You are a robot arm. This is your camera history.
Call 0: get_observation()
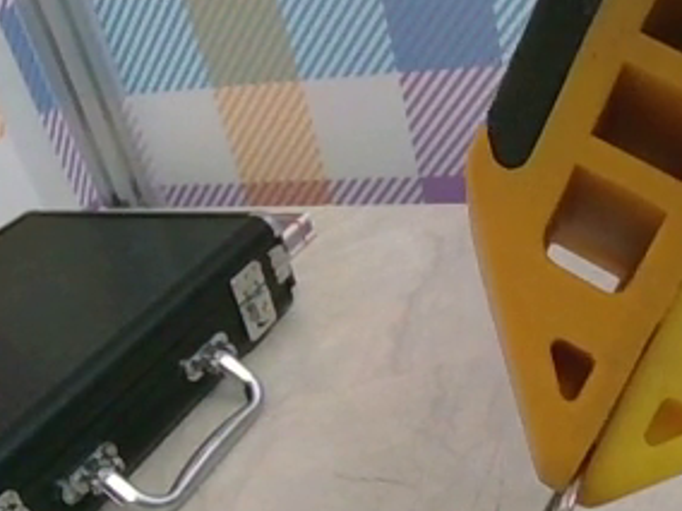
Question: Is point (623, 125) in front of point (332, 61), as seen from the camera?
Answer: yes

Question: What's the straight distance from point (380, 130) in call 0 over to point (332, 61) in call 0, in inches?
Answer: 2.6 inches

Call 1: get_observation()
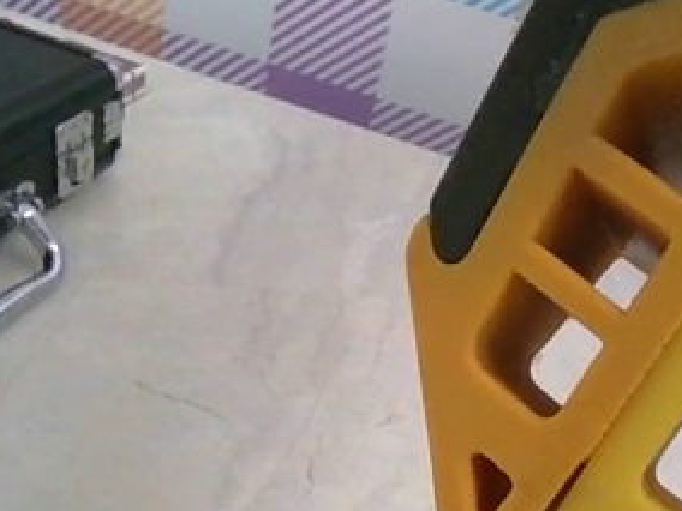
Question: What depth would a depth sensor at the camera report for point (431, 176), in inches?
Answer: 24.2 inches

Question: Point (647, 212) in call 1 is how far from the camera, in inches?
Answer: 2.9 inches

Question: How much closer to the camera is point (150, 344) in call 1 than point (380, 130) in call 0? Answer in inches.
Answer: 13.8 inches

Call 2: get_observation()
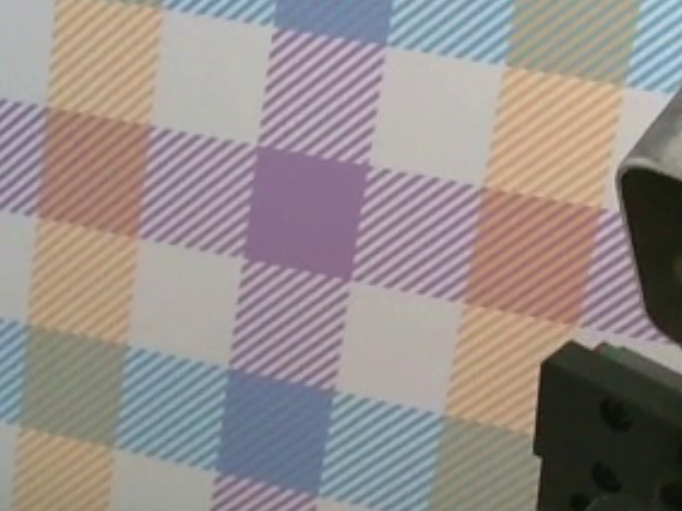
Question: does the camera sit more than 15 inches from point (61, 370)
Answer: yes

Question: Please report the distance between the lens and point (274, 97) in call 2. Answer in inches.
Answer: 29.0 inches

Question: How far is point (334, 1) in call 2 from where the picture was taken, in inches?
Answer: 28.2 inches

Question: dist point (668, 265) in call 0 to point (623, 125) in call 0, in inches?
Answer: 0.6 inches

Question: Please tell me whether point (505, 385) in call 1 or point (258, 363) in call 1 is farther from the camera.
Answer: point (258, 363) in call 1

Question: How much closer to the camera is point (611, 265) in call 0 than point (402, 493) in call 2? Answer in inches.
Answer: 24.7 inches

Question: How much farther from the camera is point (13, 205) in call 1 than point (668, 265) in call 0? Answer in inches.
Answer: 14.7 inches

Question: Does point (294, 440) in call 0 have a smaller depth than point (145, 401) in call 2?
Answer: yes

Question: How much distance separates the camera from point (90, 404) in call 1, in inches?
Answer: 15.9 inches

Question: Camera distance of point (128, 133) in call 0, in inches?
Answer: 35.5 inches

